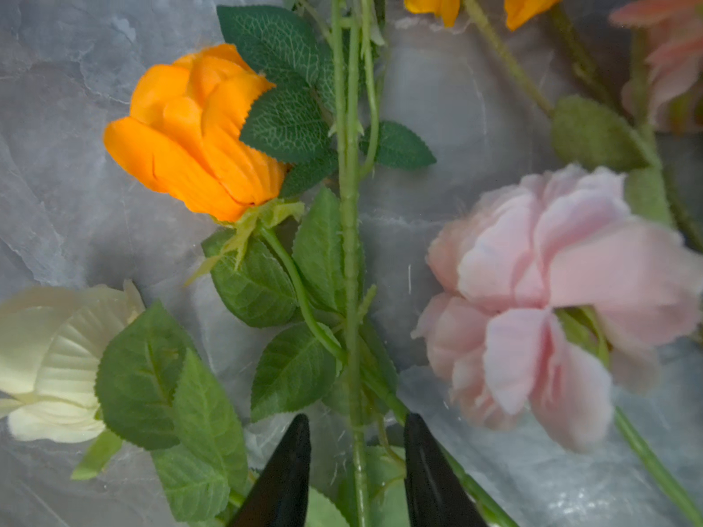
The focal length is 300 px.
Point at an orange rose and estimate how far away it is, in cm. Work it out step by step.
Position in the image: (175, 145)
Opposite edges: (169, 194), (254, 72)
Size in the image = √((254 - 169)² + (194 - 72)²) = 149 px
Real size ≈ 5.5 cm
Depth = focal length × real size / size in the image = 300 × 5.5 / 149 = 11.1 cm
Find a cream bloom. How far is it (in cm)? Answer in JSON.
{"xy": [33, 352], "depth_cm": 11.4}
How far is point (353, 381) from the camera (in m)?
0.115
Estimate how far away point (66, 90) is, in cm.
18.9
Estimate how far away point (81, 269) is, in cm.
17.4
